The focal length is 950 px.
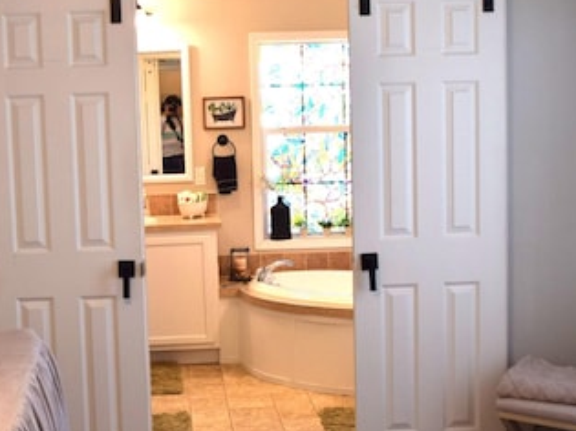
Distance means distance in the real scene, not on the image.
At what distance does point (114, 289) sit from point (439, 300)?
4.21 feet

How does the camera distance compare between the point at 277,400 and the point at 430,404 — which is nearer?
the point at 430,404

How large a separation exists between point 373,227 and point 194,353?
247cm

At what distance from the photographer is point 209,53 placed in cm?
616

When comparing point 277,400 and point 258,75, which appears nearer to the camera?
point 277,400

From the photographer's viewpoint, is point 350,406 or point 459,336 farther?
point 350,406

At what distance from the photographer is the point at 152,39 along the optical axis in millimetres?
6107

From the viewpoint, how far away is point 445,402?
3843 millimetres

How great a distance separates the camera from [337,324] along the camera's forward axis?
207 inches

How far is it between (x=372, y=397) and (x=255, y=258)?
2529 mm

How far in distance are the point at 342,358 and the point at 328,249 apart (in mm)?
1162

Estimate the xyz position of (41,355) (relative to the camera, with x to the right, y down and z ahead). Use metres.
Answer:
(-0.69, 0.39, 2.60)

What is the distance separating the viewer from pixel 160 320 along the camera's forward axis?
18.9ft

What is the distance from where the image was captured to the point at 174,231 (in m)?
5.71

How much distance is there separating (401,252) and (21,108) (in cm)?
158

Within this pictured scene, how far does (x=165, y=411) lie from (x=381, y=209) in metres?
1.86

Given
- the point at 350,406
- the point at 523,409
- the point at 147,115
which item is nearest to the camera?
the point at 523,409

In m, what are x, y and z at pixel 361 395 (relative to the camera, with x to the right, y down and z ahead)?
(0.29, 0.72, 3.80)

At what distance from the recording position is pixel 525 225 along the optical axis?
152 inches

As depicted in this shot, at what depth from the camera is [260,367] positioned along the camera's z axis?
220 inches

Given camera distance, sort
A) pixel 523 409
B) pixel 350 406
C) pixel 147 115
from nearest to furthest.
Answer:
pixel 523 409 < pixel 350 406 < pixel 147 115

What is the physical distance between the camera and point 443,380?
383cm

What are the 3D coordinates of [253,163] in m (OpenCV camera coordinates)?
(-0.23, -0.34, 6.23)
